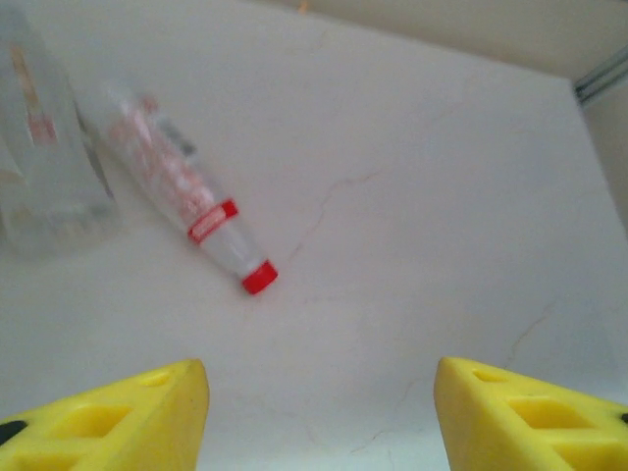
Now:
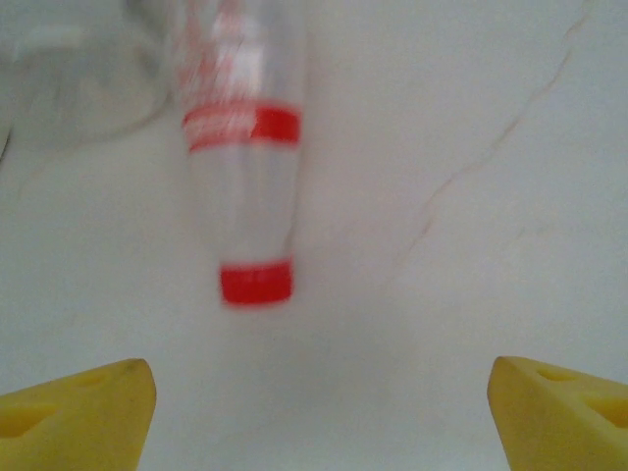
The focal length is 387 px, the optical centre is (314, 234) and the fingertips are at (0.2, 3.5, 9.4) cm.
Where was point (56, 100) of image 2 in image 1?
[54, 235]
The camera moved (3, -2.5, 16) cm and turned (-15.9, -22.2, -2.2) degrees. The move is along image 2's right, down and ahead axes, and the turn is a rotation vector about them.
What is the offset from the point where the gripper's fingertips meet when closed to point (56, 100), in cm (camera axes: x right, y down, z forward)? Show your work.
In image 1: (54, 235)
Lens distortion: small
Corrected for the turn = (54, 235) rotated by (15.9, 22.2, 2.2) degrees = (231, 126)
Shift in x = 231 - 56 = 175 px
Pixels from centre = 231 - 314 = -83 px
Depth = (focal length * move right - pixels from centre * move ahead) / shift = (387 * 3 - (-83) * 16) / 175 = (1161 - (-1328)) / 175 = 2489 / 175 = 14.2 cm
Right of the camera ~ -9.6 cm
Down from the camera ~ -5.0 cm
Offset = (right, down, depth) - fingertips = (-9.6, -5.0, 14.2) - (0.2, 3.5, 9.4) = (-9.8, -8.5, 4.8) cm
Between the fingers? no
